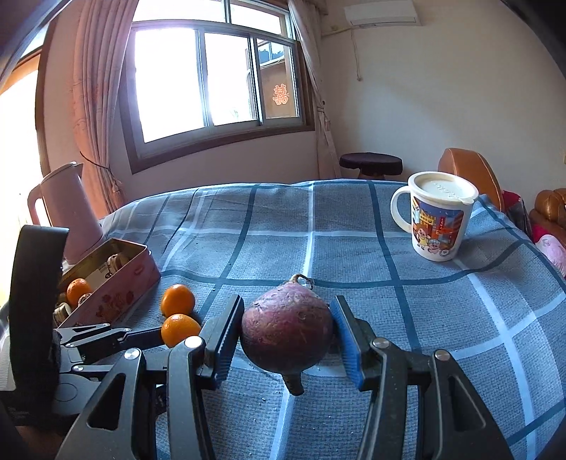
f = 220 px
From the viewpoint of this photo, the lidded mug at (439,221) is 0.205 metres away.
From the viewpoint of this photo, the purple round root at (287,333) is 0.086 metres away.
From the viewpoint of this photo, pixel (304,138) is 2.032 metres away.
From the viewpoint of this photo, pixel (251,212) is 0.360 metres away.
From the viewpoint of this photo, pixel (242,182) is 1.622 metres away.
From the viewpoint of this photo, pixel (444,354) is 0.060 metres away.
